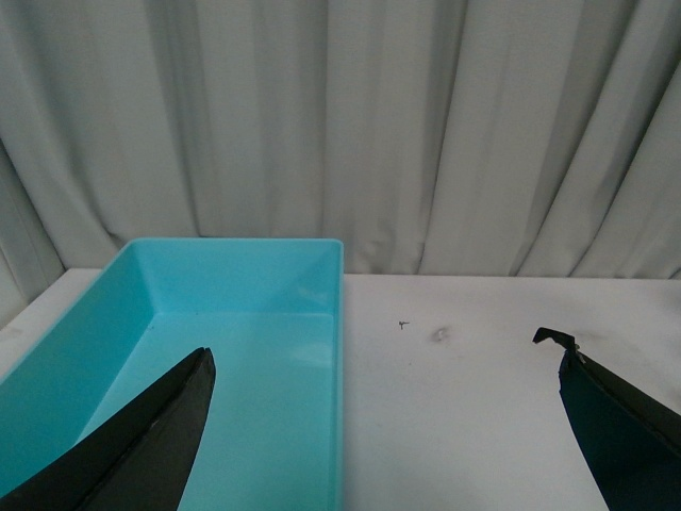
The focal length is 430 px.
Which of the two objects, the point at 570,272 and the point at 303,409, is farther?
the point at 570,272

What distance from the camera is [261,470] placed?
351mm

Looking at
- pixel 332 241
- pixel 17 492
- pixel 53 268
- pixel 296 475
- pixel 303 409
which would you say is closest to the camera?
pixel 17 492

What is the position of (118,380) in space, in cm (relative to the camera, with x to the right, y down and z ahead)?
(-22.8, 12.2, 43.4)

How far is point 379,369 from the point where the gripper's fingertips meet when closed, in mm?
364

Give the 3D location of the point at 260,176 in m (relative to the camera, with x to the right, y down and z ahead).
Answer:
(-0.096, -0.103, 0.511)

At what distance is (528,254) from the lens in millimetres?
589

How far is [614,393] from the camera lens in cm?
8.2

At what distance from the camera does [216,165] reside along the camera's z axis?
19.83 inches

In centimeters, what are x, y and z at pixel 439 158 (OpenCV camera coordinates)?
(11.8, -12.2, 50.0)

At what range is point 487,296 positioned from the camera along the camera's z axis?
0.568 m

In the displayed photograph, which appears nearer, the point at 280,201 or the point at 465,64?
the point at 465,64

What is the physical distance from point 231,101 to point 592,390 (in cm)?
45.4

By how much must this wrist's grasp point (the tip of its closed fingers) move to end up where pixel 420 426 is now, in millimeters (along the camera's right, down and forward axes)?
(66, 131, 291)

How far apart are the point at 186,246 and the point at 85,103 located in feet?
0.639

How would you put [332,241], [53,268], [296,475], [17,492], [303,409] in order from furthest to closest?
1. [53,268]
2. [332,241]
3. [303,409]
4. [296,475]
5. [17,492]

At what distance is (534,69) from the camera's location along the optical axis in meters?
0.431

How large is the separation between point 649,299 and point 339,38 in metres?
0.519

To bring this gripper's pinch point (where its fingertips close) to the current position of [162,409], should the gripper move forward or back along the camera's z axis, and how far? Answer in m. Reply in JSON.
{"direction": "back", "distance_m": 0.025}

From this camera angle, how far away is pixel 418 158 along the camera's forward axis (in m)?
0.496

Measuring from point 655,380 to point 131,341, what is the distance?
57.0 centimetres

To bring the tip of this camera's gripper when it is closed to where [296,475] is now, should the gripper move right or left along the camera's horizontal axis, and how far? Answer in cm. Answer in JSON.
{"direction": "left", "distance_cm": 4.5}

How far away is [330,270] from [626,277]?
442 millimetres

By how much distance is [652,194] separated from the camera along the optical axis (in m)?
0.511

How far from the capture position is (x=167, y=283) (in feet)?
1.660

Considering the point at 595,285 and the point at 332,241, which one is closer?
the point at 332,241

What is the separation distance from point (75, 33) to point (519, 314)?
1.941 feet
